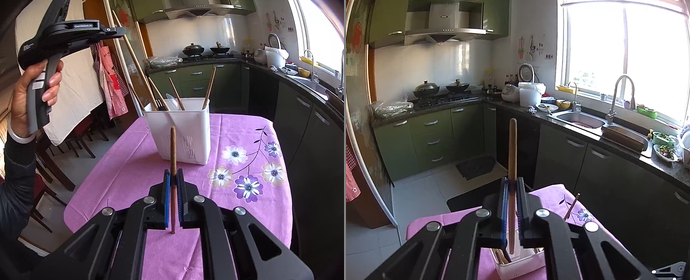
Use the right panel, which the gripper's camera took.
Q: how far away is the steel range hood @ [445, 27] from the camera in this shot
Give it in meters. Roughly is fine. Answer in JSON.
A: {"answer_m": 1.24}
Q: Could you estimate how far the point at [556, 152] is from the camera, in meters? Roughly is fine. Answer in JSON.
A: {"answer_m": 1.13}
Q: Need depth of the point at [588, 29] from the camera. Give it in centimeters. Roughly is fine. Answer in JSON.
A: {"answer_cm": 121}
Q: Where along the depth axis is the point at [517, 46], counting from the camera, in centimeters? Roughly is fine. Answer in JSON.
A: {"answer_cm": 184}
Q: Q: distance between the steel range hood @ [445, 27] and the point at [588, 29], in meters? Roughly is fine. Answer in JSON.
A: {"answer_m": 1.51}
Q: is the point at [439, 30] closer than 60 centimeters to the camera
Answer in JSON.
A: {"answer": false}
